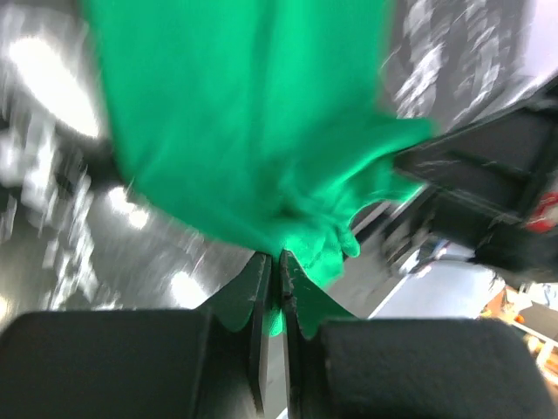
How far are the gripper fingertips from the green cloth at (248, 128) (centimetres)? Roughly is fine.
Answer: 9 cm
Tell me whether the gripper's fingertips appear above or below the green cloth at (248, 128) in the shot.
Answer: below
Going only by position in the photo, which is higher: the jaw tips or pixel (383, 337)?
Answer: the jaw tips
